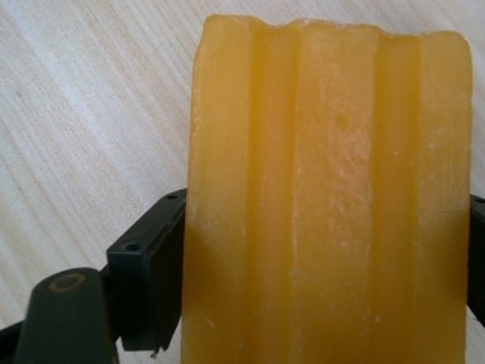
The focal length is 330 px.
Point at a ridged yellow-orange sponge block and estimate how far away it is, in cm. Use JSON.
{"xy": [326, 225], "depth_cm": 7.3}
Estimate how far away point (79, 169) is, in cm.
10.6
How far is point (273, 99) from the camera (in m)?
0.07
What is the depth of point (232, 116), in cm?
7.4
